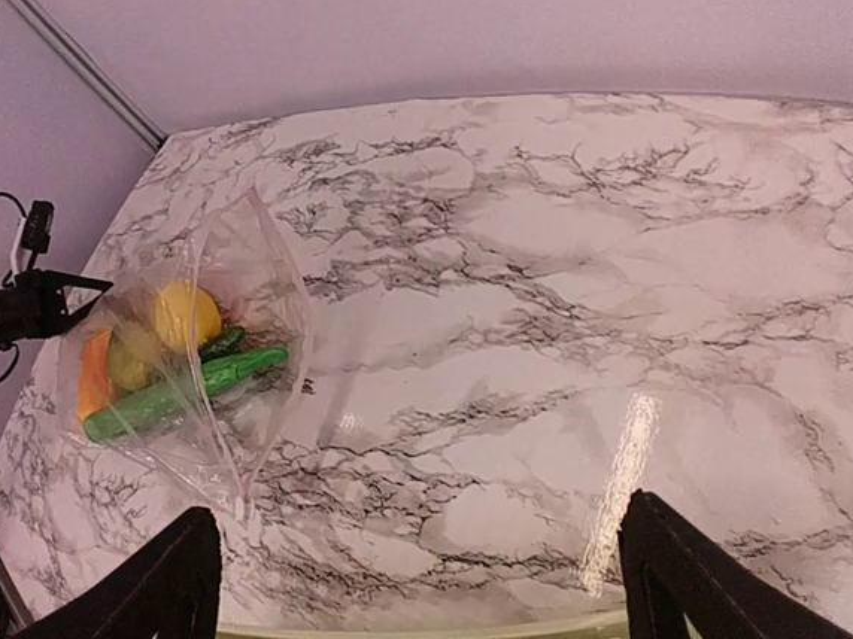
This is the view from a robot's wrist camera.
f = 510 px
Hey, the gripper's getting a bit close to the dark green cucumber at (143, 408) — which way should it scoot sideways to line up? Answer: left
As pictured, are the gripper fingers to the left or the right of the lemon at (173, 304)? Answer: right
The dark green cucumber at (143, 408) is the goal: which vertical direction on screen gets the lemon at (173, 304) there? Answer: down
